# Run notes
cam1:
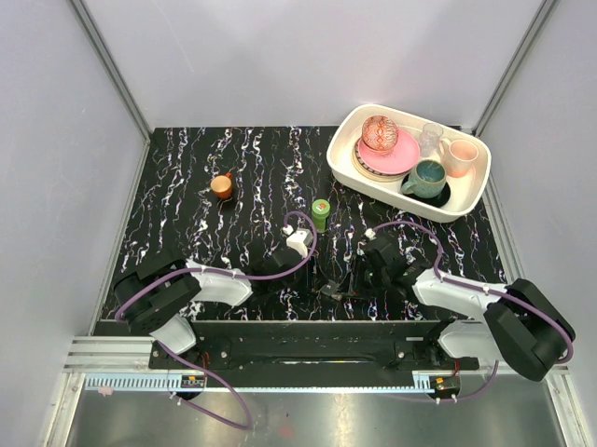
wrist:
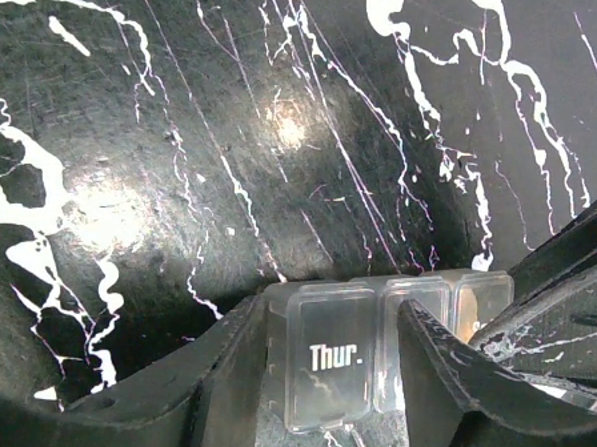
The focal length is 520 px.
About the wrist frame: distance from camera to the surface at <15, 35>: 0.126 m
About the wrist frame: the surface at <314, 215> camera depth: 0.162 m
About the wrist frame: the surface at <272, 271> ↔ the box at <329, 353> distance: 0.032 m
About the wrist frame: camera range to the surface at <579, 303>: 0.136 m
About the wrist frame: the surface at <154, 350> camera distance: 0.140 m
